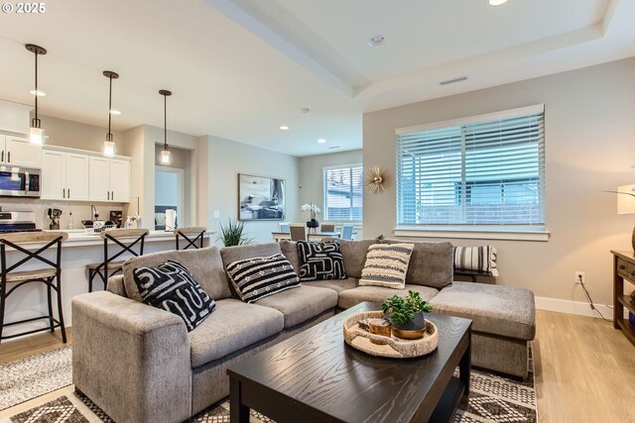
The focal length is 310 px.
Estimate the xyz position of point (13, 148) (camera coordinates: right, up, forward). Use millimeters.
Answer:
(-4229, 883, 4371)

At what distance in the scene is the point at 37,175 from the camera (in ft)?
15.2

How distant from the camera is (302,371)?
129cm

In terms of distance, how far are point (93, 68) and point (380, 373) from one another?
414cm

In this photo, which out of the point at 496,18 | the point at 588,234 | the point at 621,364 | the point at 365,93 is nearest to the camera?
the point at 621,364

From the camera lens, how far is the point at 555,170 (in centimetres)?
362

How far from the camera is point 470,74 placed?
3.65 m

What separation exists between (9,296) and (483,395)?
12.5 ft

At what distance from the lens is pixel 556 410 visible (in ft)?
5.97

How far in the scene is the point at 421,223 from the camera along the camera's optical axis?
4551mm

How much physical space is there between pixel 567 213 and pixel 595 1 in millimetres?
2070

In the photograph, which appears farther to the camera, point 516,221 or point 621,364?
point 516,221

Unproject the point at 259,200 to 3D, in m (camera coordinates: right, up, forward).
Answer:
(-1.34, 0.25, 7.23)

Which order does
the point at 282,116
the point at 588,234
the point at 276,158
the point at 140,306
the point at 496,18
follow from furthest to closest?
the point at 276,158 → the point at 282,116 → the point at 588,234 → the point at 496,18 → the point at 140,306

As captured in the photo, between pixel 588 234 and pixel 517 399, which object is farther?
pixel 588 234

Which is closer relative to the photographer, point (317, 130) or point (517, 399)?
point (517, 399)

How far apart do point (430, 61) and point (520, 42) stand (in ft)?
2.92

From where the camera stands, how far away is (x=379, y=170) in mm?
4773

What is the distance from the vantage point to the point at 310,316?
2.50 meters

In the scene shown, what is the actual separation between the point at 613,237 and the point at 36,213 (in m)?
7.69

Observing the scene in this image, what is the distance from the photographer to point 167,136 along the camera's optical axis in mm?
5930

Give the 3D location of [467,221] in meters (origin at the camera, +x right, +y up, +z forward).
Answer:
(2.02, -0.13, 4.22)

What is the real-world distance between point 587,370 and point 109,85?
5543 mm
